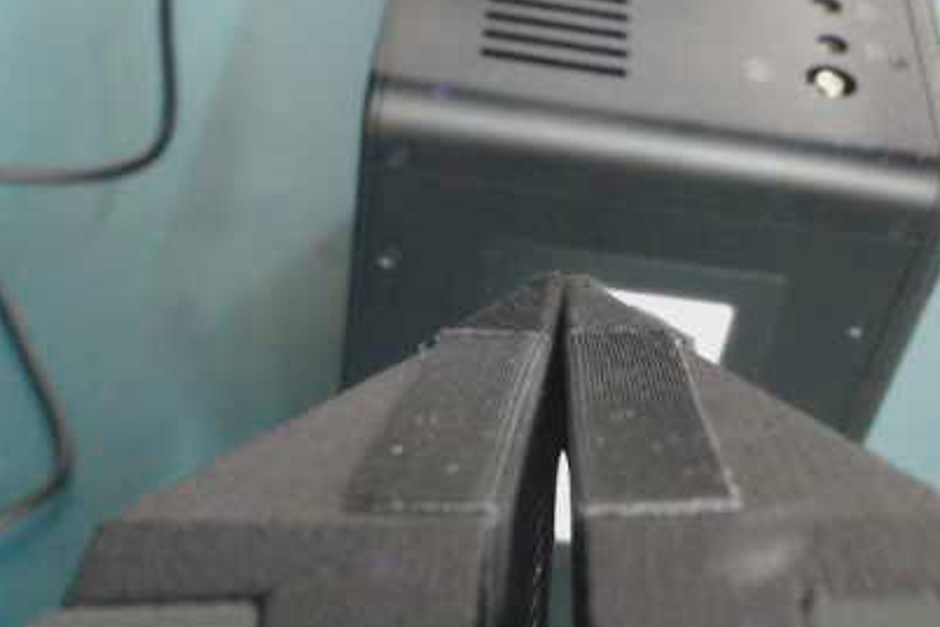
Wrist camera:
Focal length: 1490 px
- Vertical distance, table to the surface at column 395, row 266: 15.3 centimetres.
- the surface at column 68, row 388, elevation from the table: 0.0 centimetres.
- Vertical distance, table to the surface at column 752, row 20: 19.5 centimetres.
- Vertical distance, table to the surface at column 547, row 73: 19.4 centimetres.
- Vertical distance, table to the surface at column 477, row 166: 18.1 centimetres.
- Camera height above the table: 36.7 centimetres.
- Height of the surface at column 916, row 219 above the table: 18.5 centimetres.
